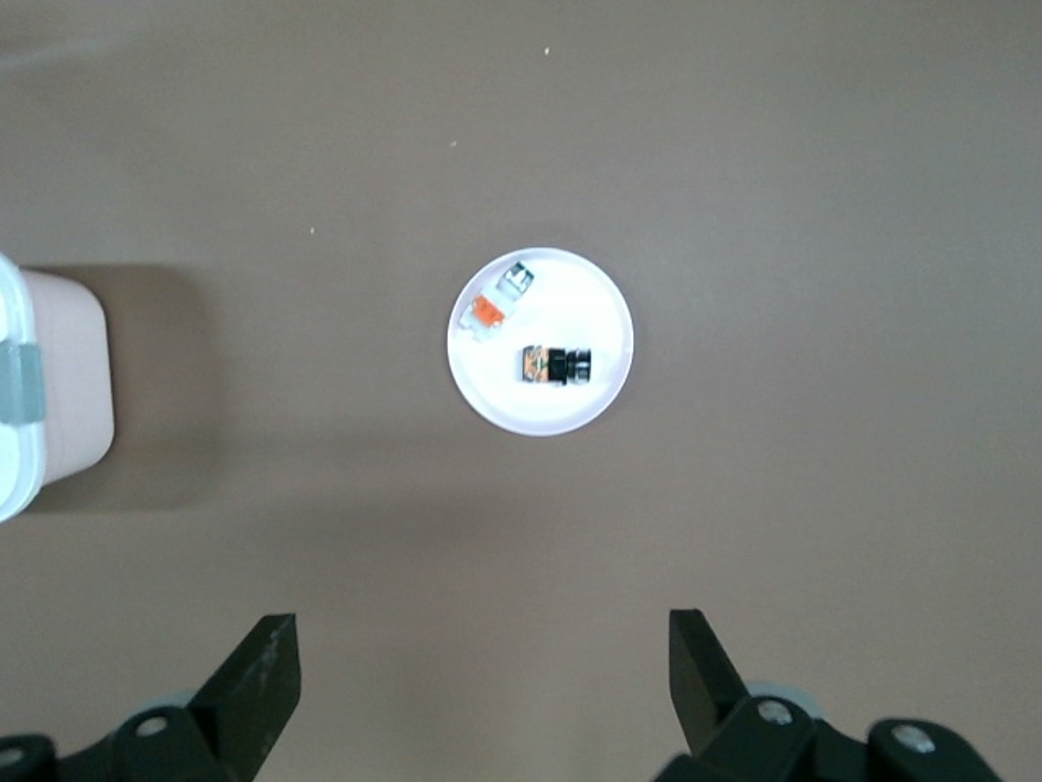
Operator: Find the distance between the plate at (487, 391) and the switch at (557, 367).
A: 3.5 centimeters B: 7.6 centimeters
Robot: B
Operator: Width of the plate at (487, 391) please.
A: 18.6 centimeters B: 34.2 centimeters C: 10.1 centimeters
Robot: A
Operator: Camera-to-plate at (487, 391) range?
A: 94.4 centimeters B: 63.8 centimeters
Robot: B
